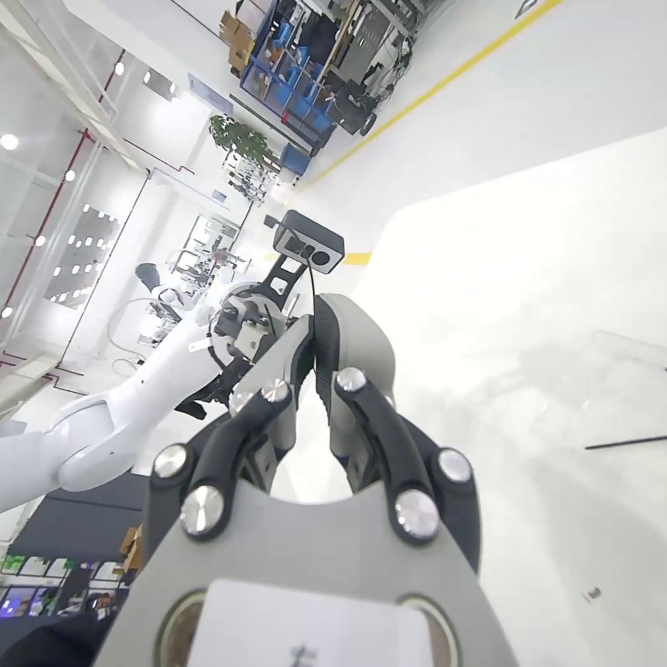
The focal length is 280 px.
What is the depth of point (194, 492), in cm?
6.0
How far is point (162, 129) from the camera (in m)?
5.622
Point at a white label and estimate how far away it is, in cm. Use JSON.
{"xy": [250, 624], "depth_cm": 4.7}
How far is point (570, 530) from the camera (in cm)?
20.2
